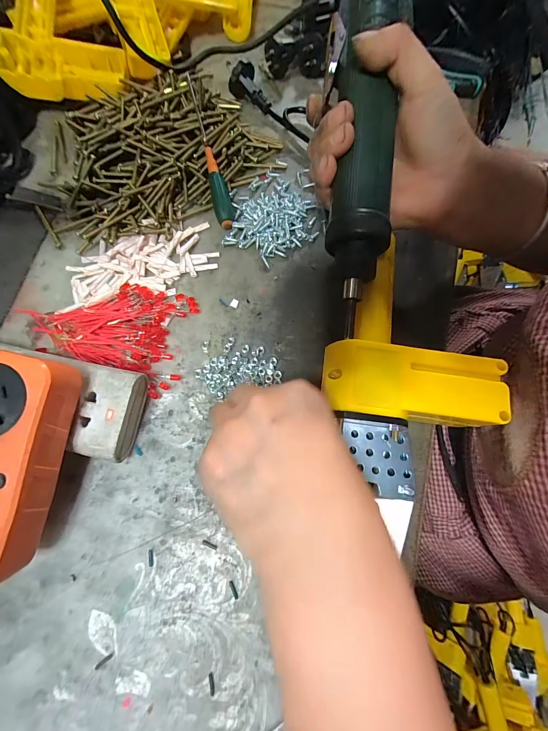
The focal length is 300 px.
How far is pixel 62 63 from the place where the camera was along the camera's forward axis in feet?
1.011

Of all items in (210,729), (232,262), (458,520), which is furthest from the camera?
(458,520)

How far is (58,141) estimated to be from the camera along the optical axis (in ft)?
1.023

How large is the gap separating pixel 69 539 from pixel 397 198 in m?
0.332

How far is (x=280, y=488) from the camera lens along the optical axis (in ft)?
0.402

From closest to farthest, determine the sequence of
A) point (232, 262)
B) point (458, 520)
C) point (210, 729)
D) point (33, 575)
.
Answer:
point (210, 729) → point (33, 575) → point (232, 262) → point (458, 520)

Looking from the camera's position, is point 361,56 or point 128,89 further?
point 128,89

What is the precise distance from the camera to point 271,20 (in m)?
0.388

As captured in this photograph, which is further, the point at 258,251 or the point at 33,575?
the point at 258,251

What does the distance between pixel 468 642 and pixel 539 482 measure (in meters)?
0.765

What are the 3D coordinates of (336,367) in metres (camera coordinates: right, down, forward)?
(0.042, 0.001, 0.198)

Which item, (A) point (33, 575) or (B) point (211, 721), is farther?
(A) point (33, 575)

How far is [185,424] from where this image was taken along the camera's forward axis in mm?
229

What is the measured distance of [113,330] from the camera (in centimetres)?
24.0

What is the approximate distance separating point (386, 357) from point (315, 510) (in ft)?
0.368

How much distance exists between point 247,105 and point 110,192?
0.184m

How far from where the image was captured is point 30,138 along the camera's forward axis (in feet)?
1.034

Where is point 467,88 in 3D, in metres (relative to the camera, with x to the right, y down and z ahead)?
(0.218, -0.312, 0.334)

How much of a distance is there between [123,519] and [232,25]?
1.814 ft

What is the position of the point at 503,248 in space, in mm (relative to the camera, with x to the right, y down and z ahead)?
(186, -94, 240)

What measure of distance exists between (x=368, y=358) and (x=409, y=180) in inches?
5.08

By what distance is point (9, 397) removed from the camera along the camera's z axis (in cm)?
16.8

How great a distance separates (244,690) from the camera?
18.1cm
